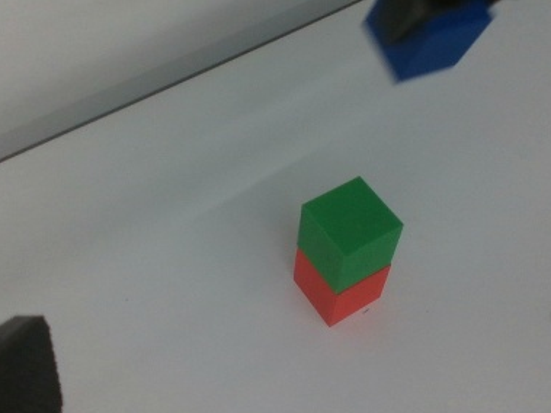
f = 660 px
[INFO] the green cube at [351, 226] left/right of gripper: Right.
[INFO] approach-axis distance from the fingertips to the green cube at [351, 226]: 0.292 m.
